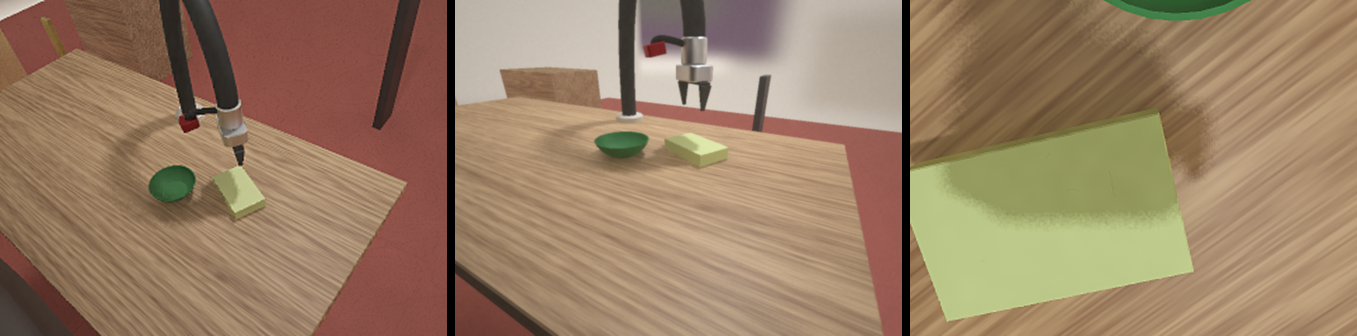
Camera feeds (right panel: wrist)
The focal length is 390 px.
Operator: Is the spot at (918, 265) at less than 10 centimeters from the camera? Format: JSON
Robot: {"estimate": false}
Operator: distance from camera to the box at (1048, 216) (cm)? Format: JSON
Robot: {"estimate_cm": 19}
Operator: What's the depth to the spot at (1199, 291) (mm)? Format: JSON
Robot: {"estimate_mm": 226}
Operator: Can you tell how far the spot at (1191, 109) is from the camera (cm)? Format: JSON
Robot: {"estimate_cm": 20}
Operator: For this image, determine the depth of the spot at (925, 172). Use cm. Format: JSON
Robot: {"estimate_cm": 18}
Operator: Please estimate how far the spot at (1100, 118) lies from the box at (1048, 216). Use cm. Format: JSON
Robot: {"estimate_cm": 6}
